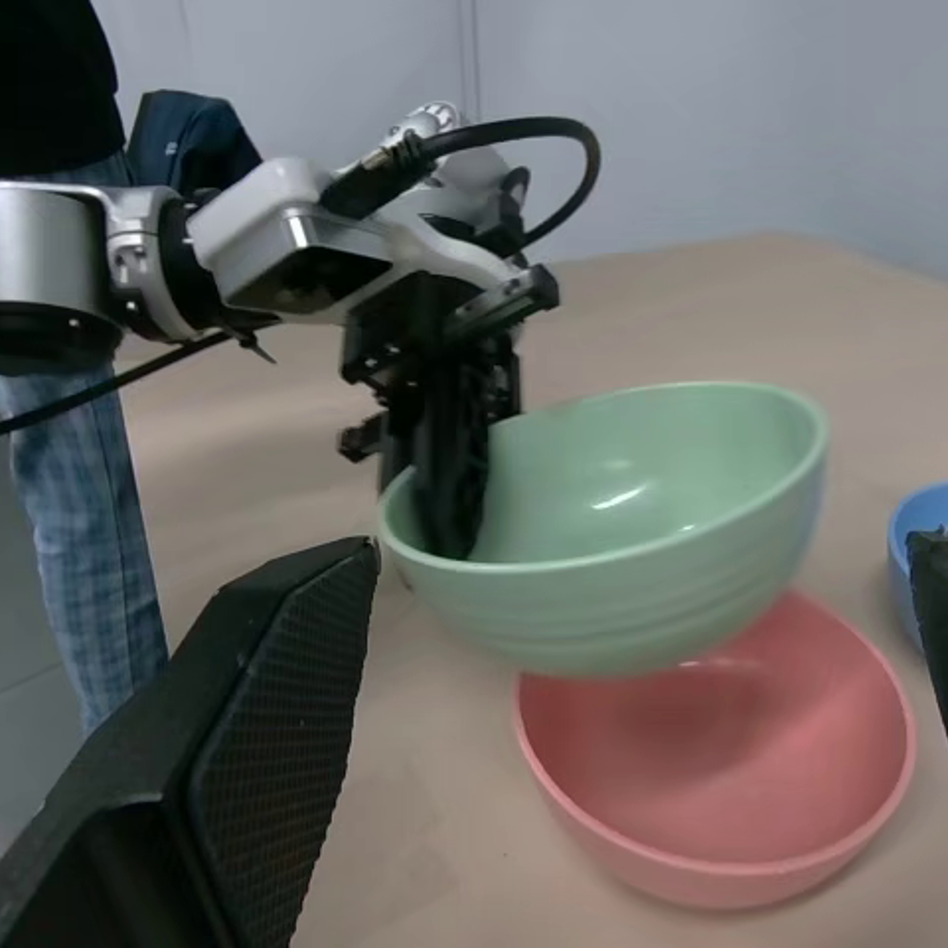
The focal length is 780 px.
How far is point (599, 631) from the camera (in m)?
0.197
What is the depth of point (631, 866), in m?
0.225
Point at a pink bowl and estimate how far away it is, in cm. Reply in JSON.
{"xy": [725, 779], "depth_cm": 27.9}
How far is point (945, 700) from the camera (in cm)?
9.1
